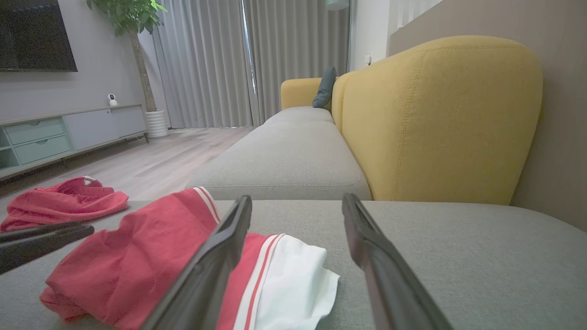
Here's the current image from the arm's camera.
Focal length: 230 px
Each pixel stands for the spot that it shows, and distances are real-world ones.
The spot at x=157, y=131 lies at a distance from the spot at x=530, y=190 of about 3752 mm.
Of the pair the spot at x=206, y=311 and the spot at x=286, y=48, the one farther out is the spot at x=286, y=48.
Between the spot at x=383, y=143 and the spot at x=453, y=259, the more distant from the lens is the spot at x=383, y=143.
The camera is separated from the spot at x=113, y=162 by 2167 mm.
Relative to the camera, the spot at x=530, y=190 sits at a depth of 485 mm.
